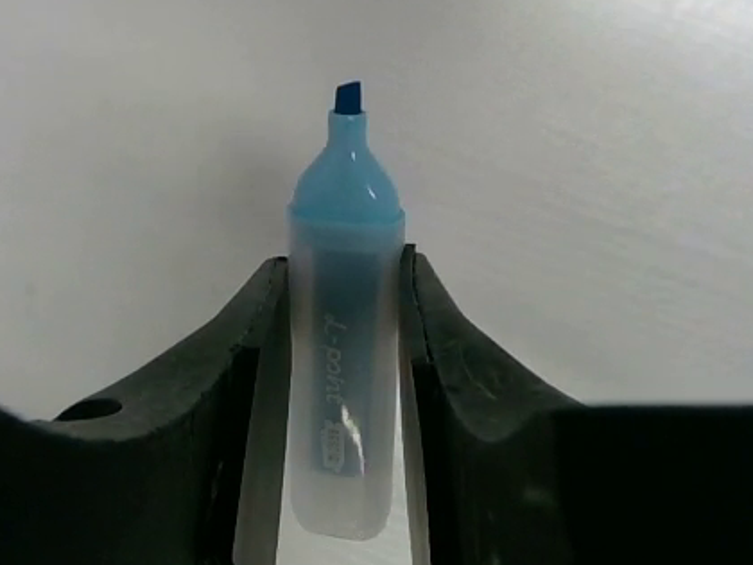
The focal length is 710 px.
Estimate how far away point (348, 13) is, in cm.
20.9
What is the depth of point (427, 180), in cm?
21.4
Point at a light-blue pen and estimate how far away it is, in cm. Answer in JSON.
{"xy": [346, 219], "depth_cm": 13.2}
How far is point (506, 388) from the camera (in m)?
0.081
